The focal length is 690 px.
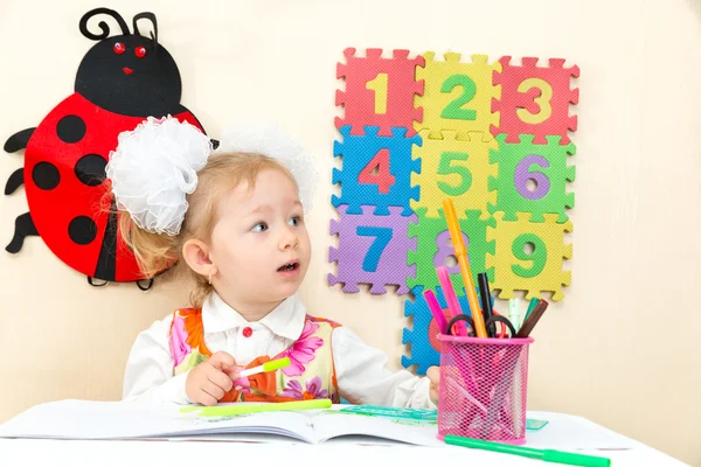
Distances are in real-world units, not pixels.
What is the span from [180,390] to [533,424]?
0.48 meters

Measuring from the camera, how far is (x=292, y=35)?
4.07 ft

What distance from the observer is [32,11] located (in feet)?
3.98

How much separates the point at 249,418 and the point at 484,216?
0.61 m

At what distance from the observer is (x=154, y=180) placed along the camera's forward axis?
1.02 m

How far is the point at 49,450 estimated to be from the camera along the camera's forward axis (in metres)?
0.67

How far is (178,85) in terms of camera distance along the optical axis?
3.95 feet

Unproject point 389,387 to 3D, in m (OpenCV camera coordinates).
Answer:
(0.06, 0.24, 1.09)

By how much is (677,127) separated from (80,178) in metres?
1.06

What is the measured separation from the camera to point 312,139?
4.02ft

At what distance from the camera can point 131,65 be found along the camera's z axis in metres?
1.19

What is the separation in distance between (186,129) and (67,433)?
51 centimetres

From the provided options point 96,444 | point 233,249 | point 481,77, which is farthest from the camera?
point 481,77

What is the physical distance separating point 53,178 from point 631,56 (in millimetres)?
1047

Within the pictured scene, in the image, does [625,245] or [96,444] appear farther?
[625,245]

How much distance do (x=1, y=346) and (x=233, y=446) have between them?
2.21 ft

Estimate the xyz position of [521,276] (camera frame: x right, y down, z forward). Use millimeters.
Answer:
(297, 74, 1205)

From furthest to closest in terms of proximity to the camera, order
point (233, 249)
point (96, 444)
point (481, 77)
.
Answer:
point (481, 77) > point (233, 249) > point (96, 444)

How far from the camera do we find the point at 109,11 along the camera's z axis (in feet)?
3.87

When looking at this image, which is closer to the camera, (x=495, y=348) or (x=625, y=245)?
(x=495, y=348)

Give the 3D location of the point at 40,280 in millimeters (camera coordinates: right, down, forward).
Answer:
(-530, 81, 1185)

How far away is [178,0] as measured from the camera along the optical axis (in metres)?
1.23

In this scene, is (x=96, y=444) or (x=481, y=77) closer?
(x=96, y=444)
